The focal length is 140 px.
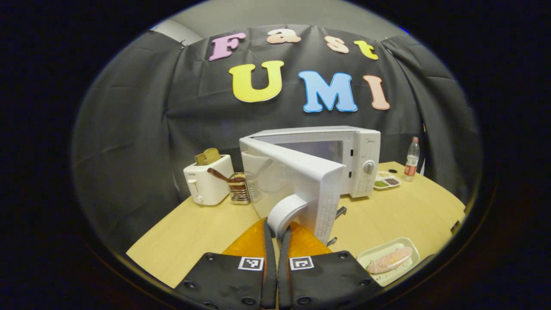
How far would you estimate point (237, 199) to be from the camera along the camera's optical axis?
0.50 m

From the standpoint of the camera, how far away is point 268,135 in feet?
1.32

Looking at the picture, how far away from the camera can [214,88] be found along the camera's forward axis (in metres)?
0.70

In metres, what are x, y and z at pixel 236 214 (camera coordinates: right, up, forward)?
(-0.135, -0.220, 0.431)

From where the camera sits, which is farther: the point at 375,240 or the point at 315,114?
the point at 315,114

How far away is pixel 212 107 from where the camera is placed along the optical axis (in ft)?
2.38

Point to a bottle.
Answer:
[410, 159]

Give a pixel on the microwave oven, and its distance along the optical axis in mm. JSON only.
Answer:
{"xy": [344, 159], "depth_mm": 410}

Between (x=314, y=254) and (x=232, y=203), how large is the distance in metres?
0.49

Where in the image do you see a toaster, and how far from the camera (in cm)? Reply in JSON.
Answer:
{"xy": [206, 183], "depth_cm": 45.3}

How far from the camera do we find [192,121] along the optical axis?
28.99 inches

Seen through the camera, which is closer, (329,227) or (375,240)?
(329,227)

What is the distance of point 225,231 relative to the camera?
0.33m

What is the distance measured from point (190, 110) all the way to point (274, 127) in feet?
1.86

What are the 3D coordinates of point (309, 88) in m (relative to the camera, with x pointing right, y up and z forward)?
(0.207, 0.473, 0.710)

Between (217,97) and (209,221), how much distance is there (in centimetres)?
75.5

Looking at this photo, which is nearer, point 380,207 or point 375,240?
point 375,240

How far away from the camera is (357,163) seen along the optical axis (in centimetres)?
38.4

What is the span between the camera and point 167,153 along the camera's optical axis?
2.354ft

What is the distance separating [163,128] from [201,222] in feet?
2.47
